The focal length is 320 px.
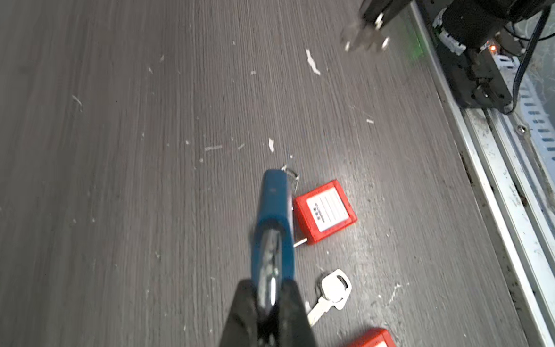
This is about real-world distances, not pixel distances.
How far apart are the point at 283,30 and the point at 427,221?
0.813 feet

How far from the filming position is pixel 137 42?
0.320 metres

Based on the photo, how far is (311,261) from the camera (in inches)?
11.44

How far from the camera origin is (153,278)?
261 mm

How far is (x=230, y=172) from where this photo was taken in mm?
299

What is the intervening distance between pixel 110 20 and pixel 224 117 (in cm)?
16.7

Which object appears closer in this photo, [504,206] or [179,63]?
[179,63]

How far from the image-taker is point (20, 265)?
0.245 meters

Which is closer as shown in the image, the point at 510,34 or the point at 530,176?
the point at 530,176

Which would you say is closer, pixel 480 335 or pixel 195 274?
pixel 195 274

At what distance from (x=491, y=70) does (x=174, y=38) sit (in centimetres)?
38.0

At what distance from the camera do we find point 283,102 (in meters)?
0.333

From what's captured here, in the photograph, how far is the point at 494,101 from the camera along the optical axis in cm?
37.3

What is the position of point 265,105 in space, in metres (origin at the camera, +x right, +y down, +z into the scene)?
(-0.013, -0.069, 0.328)

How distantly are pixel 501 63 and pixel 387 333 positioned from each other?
358mm

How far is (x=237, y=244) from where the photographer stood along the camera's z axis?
0.282m

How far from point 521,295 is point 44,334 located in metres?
0.401

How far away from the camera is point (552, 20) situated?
1.497 ft

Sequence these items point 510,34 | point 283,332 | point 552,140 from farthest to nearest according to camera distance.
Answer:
1. point 510,34
2. point 552,140
3. point 283,332

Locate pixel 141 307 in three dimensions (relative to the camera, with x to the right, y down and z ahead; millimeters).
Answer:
(-104, 92, 255)

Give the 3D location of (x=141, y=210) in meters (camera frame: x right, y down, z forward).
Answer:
(-0.116, 0.027, 0.274)

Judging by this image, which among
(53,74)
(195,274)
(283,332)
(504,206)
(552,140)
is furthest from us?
(552,140)

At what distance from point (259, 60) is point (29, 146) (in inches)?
9.16
